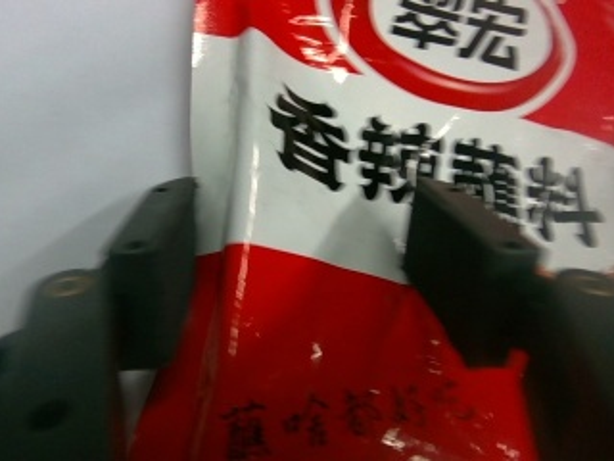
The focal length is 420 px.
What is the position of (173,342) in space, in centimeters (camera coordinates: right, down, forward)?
(-2.3, 1.9, 7.0)

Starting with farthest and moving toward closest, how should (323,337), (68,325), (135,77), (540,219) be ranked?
1. (540,219)
2. (135,77)
3. (323,337)
4. (68,325)

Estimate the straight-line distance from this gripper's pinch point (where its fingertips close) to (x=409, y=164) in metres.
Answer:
0.036

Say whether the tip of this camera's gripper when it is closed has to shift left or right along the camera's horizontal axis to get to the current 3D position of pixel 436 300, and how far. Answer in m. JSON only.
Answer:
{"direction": "right", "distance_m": 0.029}

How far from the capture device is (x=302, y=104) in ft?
0.358

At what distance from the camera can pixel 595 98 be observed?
0.145 m

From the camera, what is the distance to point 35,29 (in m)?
0.098

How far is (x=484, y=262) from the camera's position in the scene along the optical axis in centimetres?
7.0

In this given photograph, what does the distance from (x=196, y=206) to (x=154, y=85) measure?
0.130 feet

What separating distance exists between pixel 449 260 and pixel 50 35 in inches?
4.24

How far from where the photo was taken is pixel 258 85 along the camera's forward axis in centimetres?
10.4

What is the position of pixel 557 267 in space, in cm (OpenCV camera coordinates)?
(7.2, 1.1, 12.5)

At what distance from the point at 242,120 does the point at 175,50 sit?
1.27 inches

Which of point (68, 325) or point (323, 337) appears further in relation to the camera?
point (323, 337)

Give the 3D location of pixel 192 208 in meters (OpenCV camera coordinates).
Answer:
(-0.023, -0.004, 0.082)

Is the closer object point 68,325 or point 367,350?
point 68,325

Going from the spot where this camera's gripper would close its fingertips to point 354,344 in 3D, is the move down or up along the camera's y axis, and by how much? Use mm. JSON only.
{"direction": "down", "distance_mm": 28}

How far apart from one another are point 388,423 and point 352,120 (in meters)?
0.075

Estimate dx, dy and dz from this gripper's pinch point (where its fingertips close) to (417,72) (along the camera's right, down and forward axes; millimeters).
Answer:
(35, -42, 16)

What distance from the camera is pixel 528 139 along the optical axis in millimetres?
135

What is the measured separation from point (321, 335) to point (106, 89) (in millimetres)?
80

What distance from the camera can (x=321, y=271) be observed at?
0.308 feet

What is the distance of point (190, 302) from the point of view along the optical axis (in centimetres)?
7.9

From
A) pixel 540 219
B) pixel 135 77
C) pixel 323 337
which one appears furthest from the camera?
pixel 540 219

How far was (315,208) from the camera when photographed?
3.94 inches
